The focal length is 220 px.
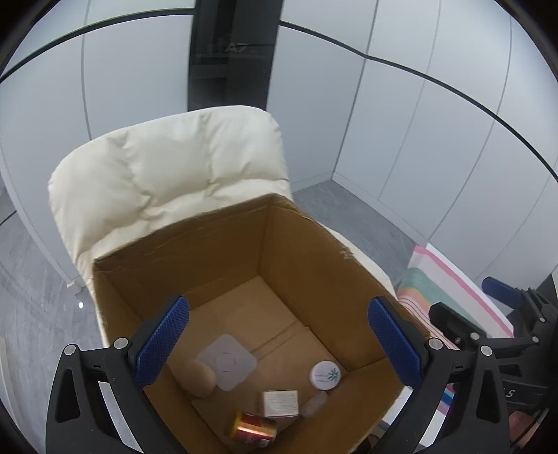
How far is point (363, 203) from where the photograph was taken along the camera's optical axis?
58.56 inches

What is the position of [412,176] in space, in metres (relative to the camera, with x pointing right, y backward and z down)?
(0.859, -1.125, -0.379)

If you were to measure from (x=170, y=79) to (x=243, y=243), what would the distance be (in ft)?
2.112

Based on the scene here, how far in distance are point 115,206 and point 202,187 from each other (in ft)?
0.638

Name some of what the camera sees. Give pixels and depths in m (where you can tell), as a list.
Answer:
- open cardboard box [209, 251]: 0.316 m
- small clear bottle [314, 405]
- round white jar [325, 375]: 0.314 m
- red-and-gold can [252, 429]
- small white carton [280, 403]: 0.244 m
- cream chair [157, 182]: 0.351 m

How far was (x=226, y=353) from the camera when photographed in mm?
304

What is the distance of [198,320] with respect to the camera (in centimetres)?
36.3

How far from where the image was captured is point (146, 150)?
31.9 centimetres

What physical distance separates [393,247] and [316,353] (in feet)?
3.598

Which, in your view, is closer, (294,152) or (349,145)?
(294,152)

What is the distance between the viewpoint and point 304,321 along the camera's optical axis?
389 millimetres

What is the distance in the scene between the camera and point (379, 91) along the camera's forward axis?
1026 mm

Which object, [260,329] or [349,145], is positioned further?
[349,145]

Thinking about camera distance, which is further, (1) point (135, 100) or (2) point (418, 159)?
(2) point (418, 159)

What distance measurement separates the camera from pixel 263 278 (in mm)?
452

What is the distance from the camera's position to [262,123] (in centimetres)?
42.4

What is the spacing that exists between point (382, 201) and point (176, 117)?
1.410 meters

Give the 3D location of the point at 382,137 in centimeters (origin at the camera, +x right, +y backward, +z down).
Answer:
(69.1, -117.6, -64.3)
